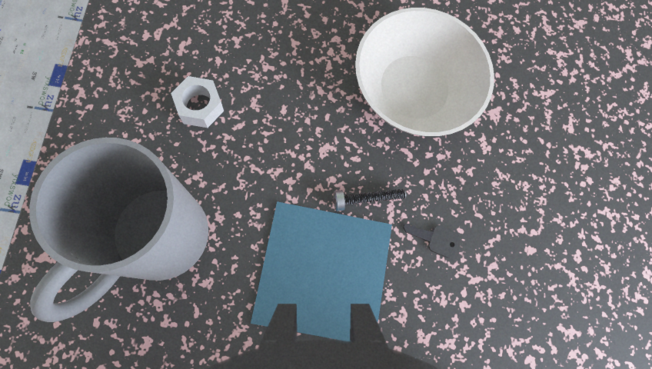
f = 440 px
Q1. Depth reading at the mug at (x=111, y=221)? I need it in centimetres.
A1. ~30.3 cm

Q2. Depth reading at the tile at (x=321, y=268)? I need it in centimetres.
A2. ~32.1 cm

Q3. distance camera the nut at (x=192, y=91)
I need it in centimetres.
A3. ~33.8 cm

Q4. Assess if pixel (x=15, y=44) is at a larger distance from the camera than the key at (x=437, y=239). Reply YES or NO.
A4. YES

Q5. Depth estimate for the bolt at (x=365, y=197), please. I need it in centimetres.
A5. ~32.9 cm

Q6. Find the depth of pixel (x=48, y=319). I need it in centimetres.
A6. ~23.4 cm

